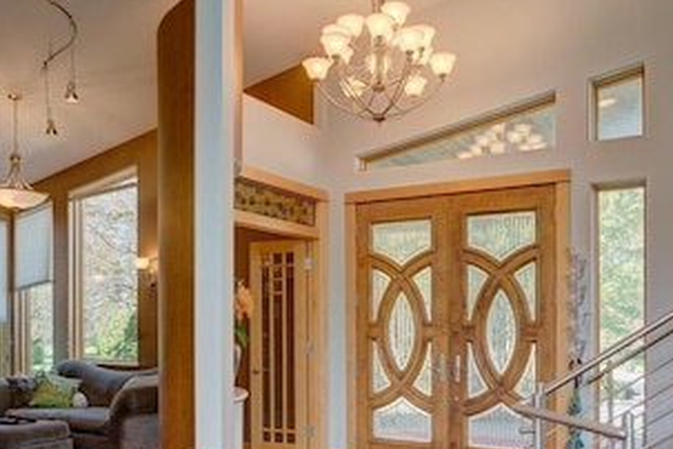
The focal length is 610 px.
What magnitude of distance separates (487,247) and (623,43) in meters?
1.84

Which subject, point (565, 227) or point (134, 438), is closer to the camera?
point (565, 227)

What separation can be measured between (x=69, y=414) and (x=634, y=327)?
5.33m

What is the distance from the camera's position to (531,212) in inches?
195

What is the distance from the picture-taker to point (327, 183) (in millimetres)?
6015

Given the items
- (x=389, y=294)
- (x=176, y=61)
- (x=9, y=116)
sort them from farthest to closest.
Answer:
(x=9, y=116)
(x=389, y=294)
(x=176, y=61)

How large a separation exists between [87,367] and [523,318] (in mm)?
5024

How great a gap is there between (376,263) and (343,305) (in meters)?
0.51

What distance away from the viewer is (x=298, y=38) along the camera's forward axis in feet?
19.6

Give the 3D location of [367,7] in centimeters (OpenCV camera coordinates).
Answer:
(30, -184, 562)

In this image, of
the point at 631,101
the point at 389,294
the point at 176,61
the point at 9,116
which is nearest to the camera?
the point at 176,61

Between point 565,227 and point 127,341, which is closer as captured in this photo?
point 565,227

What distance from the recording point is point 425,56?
4019mm

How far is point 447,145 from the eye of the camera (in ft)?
18.2

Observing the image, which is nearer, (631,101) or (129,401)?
(631,101)

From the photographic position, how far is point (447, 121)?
5.50 m

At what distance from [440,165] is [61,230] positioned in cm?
551

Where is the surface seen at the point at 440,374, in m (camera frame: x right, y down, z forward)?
(0.93, 1.34, 5.19)

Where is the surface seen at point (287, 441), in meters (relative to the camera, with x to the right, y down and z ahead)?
(-0.47, 2.14, 5.78)

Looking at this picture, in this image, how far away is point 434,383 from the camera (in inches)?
206

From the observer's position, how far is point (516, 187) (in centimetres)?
501

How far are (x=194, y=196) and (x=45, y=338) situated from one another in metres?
6.49

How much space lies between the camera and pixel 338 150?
19.7ft
